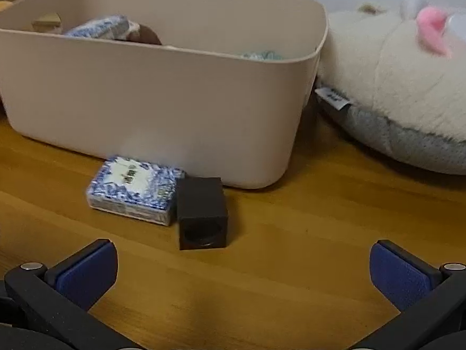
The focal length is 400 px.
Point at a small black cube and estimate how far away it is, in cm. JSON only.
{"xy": [202, 204], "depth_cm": 25.5}
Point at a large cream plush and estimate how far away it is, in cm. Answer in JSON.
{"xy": [437, 102], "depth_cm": 28.1}
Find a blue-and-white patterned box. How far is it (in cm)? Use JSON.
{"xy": [131, 187], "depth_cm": 27.3}
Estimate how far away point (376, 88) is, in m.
0.313
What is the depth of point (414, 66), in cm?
29.1
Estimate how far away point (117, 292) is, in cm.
22.6
